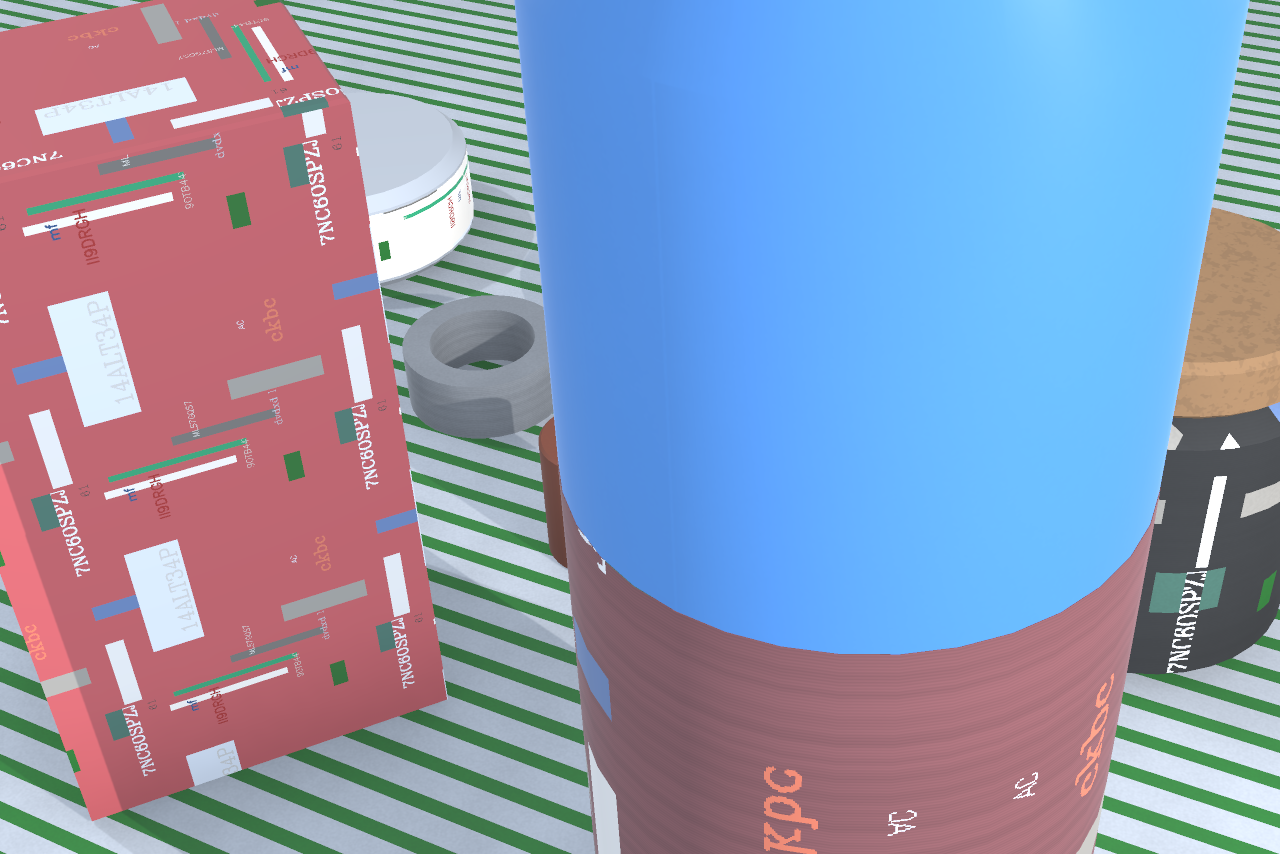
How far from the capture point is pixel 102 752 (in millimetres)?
392

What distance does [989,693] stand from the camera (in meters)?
0.228

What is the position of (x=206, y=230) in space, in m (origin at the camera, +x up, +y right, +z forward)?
(0.038, -0.083, 0.330)

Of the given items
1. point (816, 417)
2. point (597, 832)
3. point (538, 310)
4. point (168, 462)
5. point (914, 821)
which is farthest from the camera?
point (538, 310)

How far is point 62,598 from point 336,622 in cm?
6.3

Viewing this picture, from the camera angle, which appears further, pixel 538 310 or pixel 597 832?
pixel 538 310

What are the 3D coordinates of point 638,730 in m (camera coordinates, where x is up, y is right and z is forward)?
(-0.044, 0.000, 0.252)

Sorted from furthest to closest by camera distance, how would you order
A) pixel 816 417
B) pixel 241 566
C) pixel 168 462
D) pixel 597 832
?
pixel 241 566 → pixel 168 462 → pixel 597 832 → pixel 816 417

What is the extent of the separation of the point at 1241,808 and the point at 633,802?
19.0 cm

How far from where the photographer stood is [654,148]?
0.186 m

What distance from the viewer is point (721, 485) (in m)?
0.210

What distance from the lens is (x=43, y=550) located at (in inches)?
13.99

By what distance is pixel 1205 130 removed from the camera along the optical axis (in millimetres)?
194

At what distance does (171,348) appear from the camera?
341 mm

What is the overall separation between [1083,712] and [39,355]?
205 mm

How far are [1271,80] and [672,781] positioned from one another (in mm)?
516

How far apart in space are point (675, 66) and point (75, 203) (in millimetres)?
174

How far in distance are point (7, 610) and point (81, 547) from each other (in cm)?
11.9

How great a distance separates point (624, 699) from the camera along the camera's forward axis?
25.1 cm

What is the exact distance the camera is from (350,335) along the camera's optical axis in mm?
357

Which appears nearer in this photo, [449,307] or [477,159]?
[449,307]

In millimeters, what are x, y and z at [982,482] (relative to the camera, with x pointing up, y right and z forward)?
(-7, 41, 205)

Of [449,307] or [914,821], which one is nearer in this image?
[914,821]
